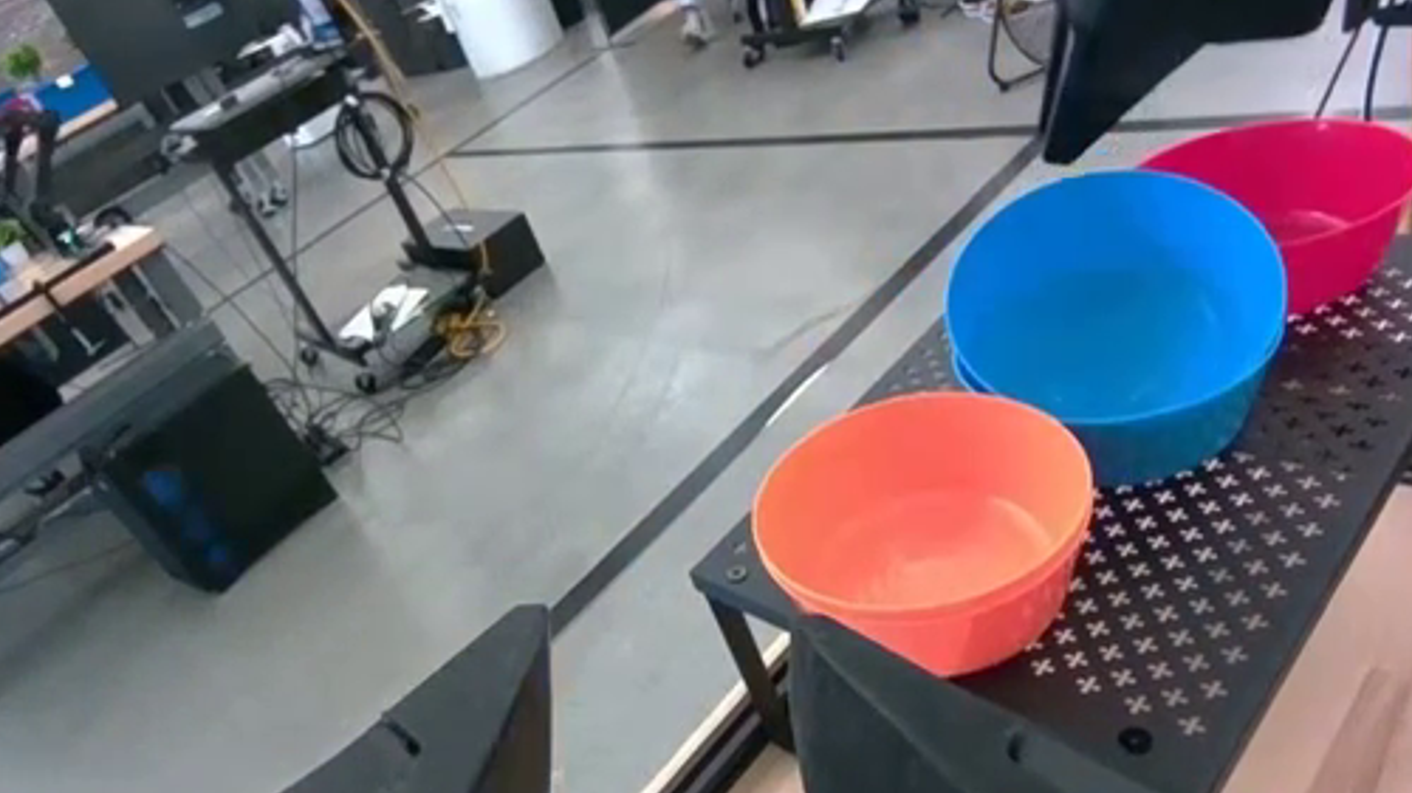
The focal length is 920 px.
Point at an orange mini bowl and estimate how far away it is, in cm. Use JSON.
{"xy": [922, 506], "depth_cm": 38.2}
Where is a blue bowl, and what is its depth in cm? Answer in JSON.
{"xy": [1116, 297], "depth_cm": 40.6}
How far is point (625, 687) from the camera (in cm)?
171.2
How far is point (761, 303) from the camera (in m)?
2.659
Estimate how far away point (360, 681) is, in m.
2.007
